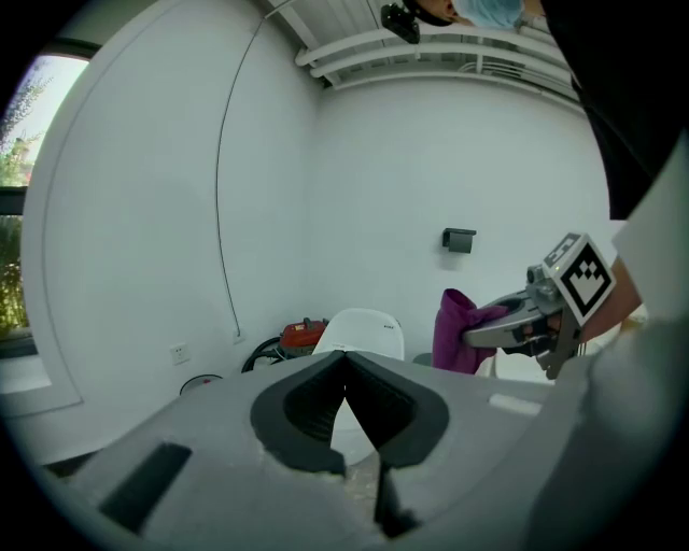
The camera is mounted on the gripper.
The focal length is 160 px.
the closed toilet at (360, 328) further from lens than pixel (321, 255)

nope

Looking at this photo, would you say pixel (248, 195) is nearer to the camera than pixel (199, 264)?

nope

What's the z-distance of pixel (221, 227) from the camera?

659 millimeters

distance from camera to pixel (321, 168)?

1206 millimeters

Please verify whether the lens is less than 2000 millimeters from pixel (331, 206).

yep

